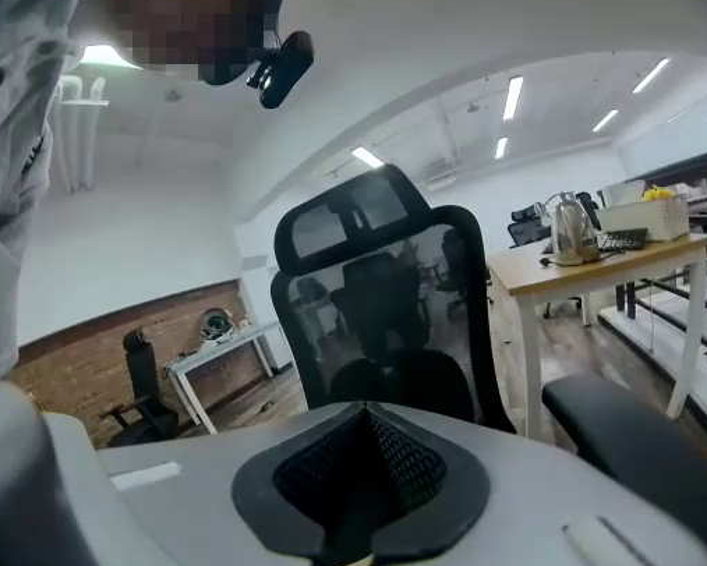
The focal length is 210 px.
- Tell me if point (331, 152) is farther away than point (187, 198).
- Nope
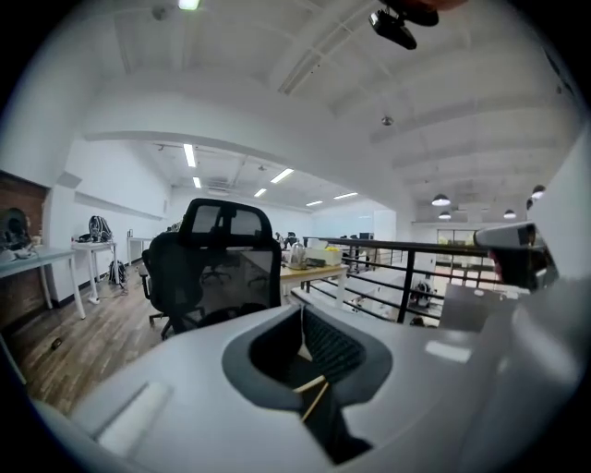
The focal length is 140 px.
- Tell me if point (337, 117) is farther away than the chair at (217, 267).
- Yep
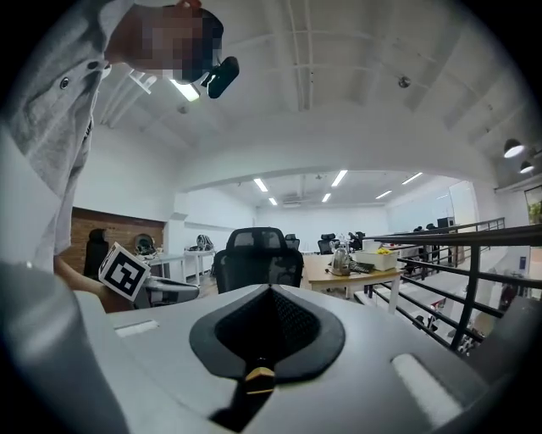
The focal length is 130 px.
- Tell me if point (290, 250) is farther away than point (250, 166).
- Nope
